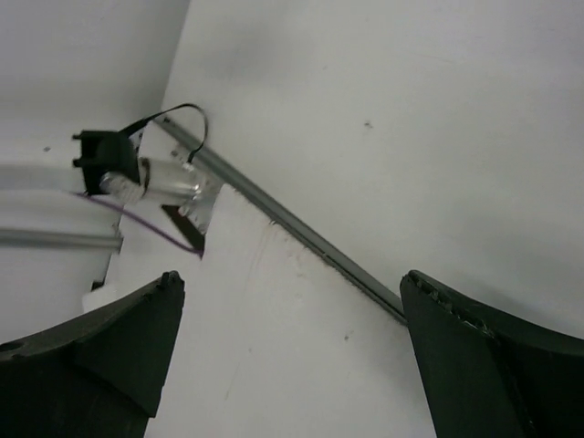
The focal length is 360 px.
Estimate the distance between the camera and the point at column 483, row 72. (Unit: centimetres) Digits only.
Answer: 25.4
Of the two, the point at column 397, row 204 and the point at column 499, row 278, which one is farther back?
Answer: point at column 397, row 204
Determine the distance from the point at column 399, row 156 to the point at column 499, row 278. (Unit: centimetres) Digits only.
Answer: 12.3
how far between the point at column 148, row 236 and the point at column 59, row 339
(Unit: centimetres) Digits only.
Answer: 67.9
